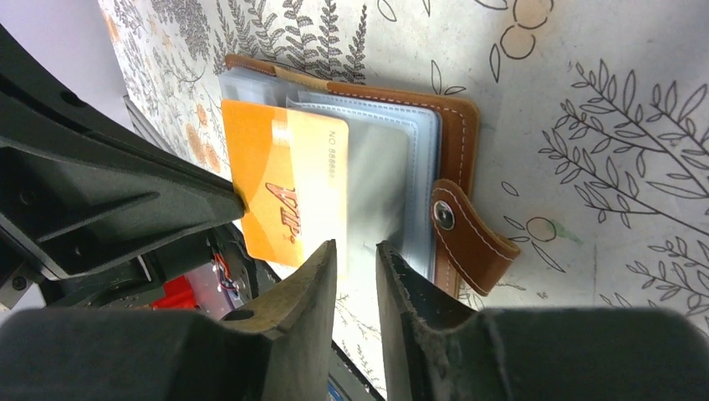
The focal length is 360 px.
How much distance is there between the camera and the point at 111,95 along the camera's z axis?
0.543 m

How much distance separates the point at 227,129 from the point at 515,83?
4.31 inches

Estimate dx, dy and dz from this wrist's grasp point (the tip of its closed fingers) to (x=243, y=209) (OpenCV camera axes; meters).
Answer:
(-0.052, -0.016, 0.019)

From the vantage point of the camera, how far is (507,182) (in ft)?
0.353

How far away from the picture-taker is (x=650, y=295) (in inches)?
3.50

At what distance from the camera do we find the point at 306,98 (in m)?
0.141

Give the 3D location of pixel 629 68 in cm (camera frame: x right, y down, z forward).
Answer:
(5.7, -2.9, 7.5)

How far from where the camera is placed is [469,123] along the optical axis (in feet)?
0.346

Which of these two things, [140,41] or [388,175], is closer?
[388,175]

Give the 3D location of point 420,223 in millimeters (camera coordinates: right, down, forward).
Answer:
(22, 7, 130)

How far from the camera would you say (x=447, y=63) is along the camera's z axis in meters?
0.107

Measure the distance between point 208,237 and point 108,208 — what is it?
239mm

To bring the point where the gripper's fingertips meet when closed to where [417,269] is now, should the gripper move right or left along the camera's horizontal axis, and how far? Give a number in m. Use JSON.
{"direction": "right", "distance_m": 0.024}

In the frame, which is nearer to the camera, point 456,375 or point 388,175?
point 456,375

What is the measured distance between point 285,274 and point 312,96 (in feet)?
0.619

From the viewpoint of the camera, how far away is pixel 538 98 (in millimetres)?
91

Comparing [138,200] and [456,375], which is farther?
[138,200]

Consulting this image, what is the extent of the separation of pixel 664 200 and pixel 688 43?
0.032 m

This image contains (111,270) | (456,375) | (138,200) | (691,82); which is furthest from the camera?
(111,270)

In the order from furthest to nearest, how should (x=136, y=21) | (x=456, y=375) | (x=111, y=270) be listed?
(x=136, y=21) → (x=111, y=270) → (x=456, y=375)

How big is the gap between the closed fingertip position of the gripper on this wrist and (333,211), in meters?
0.019

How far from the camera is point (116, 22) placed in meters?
0.408

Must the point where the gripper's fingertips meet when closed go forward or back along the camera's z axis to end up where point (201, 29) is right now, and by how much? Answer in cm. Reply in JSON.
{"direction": "forward", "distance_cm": 8.5}

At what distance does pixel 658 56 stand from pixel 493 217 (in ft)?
0.191

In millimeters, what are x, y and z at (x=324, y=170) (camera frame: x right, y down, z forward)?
(-13, -14, 145)

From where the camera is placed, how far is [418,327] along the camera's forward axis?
62 millimetres
